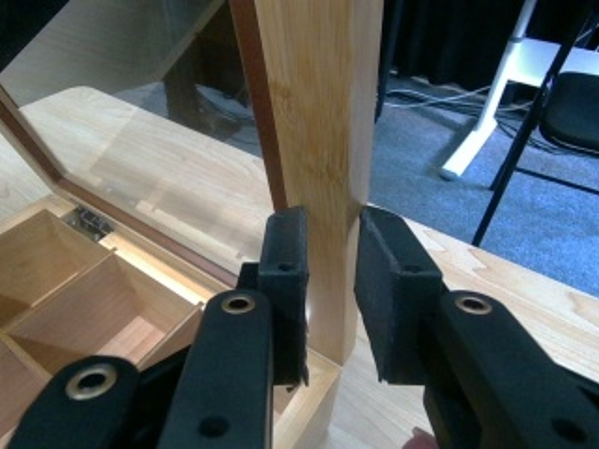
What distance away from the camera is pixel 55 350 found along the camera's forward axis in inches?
9.12

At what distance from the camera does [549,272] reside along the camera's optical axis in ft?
3.755

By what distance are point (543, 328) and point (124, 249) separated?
0.297 meters

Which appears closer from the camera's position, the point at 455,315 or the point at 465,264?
the point at 455,315

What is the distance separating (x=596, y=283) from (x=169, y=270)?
1.262m

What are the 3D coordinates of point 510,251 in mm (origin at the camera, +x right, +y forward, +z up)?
(614, 1195, -79)

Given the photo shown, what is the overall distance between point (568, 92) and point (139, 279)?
3.586ft

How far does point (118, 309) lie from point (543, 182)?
1546 mm

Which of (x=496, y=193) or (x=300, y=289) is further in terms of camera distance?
(x=496, y=193)

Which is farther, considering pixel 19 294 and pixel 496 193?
pixel 496 193

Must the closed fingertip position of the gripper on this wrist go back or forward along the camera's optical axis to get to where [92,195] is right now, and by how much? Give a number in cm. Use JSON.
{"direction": "forward", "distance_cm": 15.7}

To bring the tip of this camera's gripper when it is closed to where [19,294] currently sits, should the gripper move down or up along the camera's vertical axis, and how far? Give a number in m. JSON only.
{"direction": "down", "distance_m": 0.040}

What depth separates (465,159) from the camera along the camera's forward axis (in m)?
1.485

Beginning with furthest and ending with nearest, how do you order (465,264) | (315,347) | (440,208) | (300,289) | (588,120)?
1. (440,208)
2. (588,120)
3. (465,264)
4. (315,347)
5. (300,289)

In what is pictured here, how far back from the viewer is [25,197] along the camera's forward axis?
0.383 m

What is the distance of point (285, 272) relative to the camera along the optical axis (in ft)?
0.252

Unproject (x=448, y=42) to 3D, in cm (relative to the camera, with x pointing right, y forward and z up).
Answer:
(66.4, 182.2, 81.6)

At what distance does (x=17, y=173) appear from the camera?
412 mm

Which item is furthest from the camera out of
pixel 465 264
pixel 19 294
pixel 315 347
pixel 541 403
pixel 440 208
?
pixel 440 208

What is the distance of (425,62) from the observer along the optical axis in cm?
197.1

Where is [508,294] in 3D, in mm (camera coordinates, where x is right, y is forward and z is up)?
(164, 322, -55)

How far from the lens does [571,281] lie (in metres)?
1.121

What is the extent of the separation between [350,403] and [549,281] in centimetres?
20.0

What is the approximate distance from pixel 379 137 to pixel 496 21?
0.708 metres

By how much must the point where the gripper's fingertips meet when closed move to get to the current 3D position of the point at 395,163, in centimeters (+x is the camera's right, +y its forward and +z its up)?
(34.9, 140.1, 23.4)

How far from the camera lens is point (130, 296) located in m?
0.266

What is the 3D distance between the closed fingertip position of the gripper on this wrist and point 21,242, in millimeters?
240
